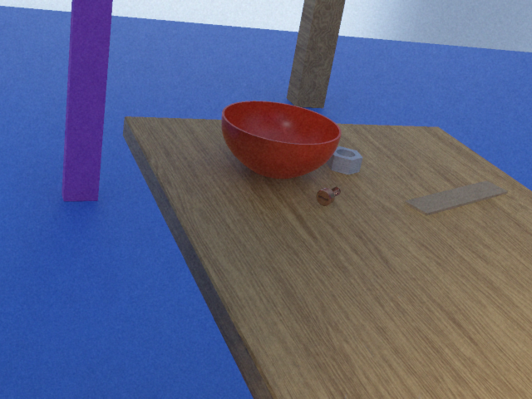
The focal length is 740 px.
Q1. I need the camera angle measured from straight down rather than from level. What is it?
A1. Around 65 degrees.

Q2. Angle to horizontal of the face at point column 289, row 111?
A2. Around 85 degrees.

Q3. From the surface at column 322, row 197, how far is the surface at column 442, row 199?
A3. Around 6.4 inches.

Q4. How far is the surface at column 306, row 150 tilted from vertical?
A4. Around 4 degrees.

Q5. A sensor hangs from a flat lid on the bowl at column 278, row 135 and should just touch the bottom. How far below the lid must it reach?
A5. Around 2.2 inches.

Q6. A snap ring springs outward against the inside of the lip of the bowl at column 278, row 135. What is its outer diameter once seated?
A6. Around 5.5 inches.

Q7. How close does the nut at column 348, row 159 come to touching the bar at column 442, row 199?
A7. Around 3.5 inches.

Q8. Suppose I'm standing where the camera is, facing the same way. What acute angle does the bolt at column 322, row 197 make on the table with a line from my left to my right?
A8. Around 55 degrees.

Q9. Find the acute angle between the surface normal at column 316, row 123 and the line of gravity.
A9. Around 82 degrees.

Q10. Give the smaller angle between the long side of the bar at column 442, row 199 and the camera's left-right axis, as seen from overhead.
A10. Around 40 degrees.

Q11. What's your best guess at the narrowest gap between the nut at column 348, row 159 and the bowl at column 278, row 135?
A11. Around 0.6 inches.

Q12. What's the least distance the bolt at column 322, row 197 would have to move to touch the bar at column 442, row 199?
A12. Around 3.2 inches.

